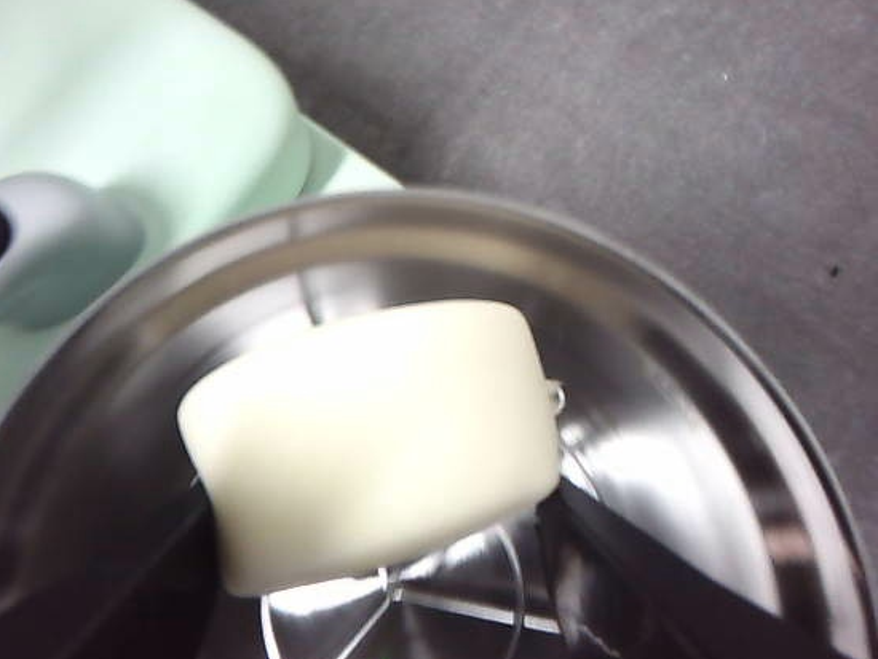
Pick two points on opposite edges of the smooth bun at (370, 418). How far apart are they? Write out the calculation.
Physical size ≈ 3.4 cm
Edge pixels: (341, 319), (413, 561)
Apparent size = sqrt((413 - 341)^2 + (561 - 319)^2) = 252 px
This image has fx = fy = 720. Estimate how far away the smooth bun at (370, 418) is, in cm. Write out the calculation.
Depth = focal length * physical size / apparent size = 720 * 3.4 / 252 = 9.7 cm
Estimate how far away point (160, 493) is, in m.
0.145
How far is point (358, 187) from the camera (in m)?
0.213
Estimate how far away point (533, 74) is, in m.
0.289
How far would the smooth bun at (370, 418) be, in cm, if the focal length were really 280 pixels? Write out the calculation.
Depth = focal length * physical size / apparent size = 280 * 3.4 / 252 = 3.8 cm
